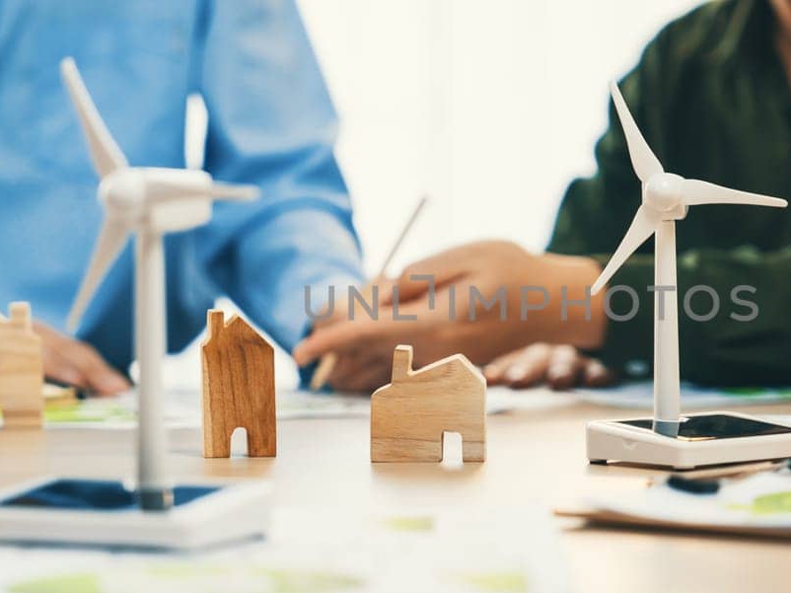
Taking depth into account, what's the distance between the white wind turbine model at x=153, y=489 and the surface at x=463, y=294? 57.3 centimeters
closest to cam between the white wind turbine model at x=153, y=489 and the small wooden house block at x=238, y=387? the white wind turbine model
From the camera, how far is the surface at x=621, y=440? 69.6 centimeters
